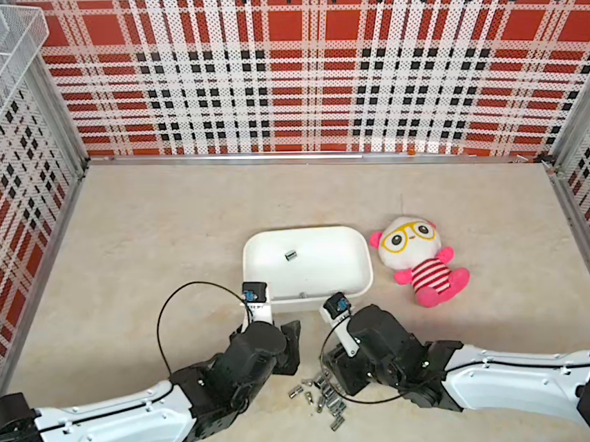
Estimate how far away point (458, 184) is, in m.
1.203
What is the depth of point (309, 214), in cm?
113.4
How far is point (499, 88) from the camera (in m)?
1.136
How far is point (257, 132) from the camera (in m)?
1.258
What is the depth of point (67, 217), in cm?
117.2
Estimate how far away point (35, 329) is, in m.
0.964
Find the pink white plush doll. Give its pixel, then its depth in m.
(409, 245), 0.986 m
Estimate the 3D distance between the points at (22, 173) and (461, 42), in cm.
94.5
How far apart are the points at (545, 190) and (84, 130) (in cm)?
111.5
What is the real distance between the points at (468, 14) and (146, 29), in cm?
64.2
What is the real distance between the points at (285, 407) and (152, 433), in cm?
35.7
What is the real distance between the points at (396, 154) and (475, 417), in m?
0.656
